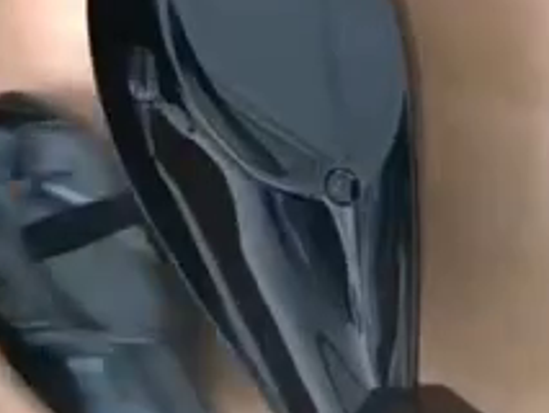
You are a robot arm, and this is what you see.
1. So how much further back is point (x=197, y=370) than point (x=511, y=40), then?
Around 24 mm
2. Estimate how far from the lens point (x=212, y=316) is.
Around 121 mm
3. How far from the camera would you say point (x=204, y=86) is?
Around 113 mm
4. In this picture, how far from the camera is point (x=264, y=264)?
Around 114 mm
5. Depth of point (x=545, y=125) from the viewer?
Around 108 mm
